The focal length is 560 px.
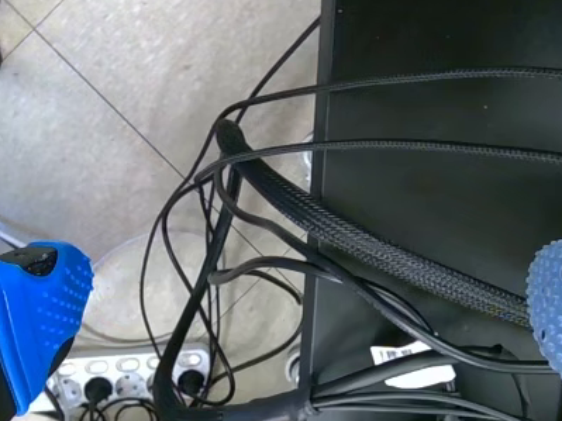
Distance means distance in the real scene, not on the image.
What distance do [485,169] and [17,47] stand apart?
642 millimetres

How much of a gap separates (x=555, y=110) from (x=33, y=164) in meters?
0.64

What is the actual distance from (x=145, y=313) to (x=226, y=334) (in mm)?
118

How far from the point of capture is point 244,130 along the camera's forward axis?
0.77 metres

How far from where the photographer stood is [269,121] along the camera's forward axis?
77.6 centimetres

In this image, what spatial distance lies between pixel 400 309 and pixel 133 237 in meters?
0.56

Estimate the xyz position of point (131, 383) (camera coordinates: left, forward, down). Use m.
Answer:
(0.205, 0.741, 0.238)

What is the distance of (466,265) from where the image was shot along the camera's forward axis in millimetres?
302

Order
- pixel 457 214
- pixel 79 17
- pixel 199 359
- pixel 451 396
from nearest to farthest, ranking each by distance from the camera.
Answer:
pixel 451 396
pixel 457 214
pixel 79 17
pixel 199 359

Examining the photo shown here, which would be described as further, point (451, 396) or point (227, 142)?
point (227, 142)

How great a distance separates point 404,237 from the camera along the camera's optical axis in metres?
0.29

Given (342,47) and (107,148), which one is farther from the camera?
(107,148)

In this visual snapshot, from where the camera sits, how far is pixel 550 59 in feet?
0.97

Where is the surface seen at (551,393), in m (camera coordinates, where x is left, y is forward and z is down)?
(-0.154, 0.312, 0.105)

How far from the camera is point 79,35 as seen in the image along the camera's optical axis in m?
0.72

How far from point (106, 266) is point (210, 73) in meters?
0.30

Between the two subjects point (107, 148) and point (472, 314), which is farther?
point (107, 148)

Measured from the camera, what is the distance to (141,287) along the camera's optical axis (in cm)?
76.8

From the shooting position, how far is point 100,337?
76.7 cm

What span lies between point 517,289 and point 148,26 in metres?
0.60

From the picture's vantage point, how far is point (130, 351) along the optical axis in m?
0.75

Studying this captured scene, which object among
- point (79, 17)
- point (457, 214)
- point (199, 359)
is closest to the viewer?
point (457, 214)

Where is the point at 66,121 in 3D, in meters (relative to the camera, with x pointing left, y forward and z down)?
(0.284, 0.733, -0.117)
